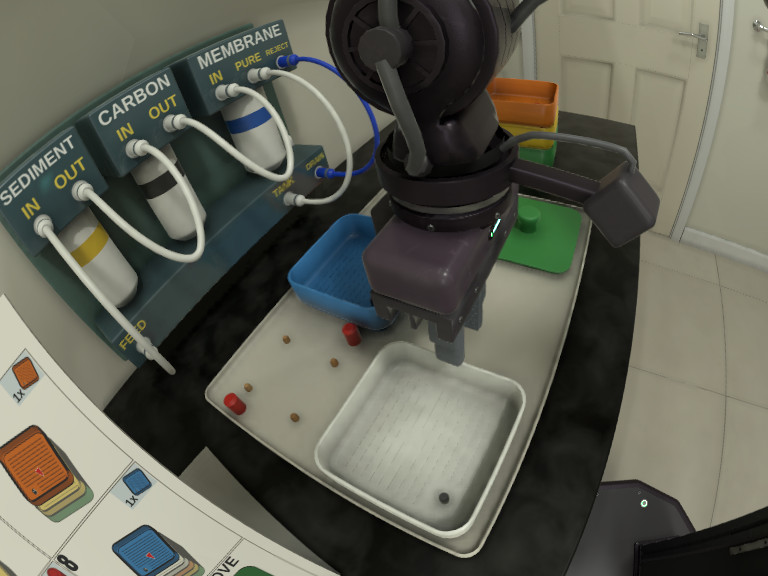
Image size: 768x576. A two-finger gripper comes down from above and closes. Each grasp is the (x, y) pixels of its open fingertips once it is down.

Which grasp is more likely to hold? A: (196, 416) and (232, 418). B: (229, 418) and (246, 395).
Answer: B

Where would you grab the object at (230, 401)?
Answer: [[226, 419], [249, 394]]

